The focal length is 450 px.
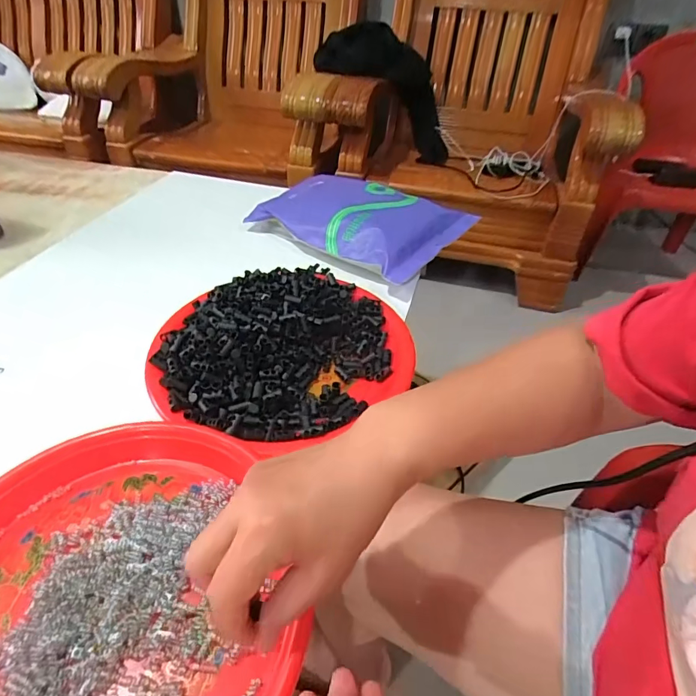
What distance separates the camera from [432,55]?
1437mm

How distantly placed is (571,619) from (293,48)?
164.9cm

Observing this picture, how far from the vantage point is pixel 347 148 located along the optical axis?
1.270 metres

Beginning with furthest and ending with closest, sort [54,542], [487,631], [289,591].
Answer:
[487,631] → [54,542] → [289,591]

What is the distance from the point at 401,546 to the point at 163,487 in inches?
7.72

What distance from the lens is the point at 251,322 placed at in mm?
441

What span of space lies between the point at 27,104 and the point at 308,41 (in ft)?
4.428

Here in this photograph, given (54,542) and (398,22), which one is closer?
(54,542)

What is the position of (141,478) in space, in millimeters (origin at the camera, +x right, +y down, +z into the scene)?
(-167, 105, 357)

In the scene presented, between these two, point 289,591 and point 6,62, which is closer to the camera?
point 289,591

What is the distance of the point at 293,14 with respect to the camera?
4.550ft

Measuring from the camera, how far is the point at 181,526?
321 mm

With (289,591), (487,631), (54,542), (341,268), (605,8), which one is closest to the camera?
(289,591)

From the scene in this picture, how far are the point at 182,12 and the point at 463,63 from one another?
1058 mm

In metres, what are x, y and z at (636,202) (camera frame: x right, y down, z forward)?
(0.823, -0.417, 1.288)

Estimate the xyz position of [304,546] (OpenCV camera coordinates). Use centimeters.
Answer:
(-2.2, 9.7, 21.9)

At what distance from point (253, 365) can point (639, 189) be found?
1.315 meters

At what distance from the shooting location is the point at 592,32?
134.1 cm

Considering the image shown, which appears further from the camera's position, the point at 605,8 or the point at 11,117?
the point at 11,117

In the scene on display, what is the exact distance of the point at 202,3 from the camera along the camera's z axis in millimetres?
1563

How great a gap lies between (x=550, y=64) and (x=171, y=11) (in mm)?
1355

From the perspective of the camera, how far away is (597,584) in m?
0.363

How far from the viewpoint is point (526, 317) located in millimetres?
1468
